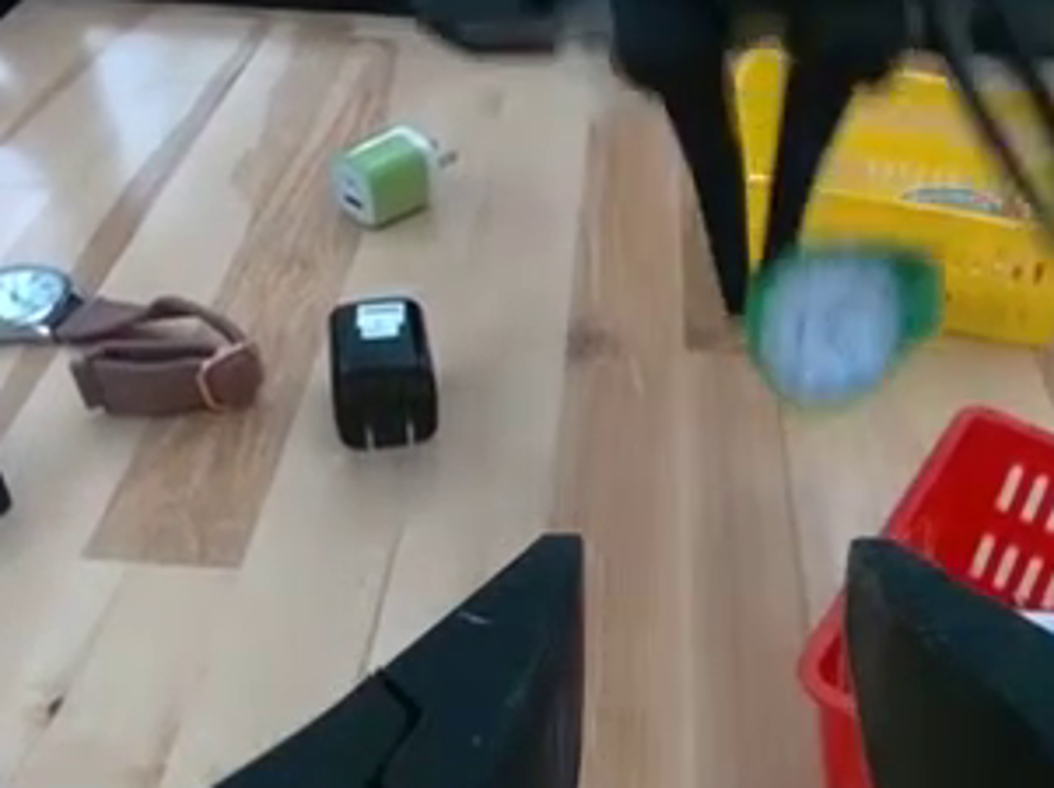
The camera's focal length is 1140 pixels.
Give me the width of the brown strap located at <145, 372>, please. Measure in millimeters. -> About 56 millimeters.
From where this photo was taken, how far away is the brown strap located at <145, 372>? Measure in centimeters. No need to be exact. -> About 36 centimeters.
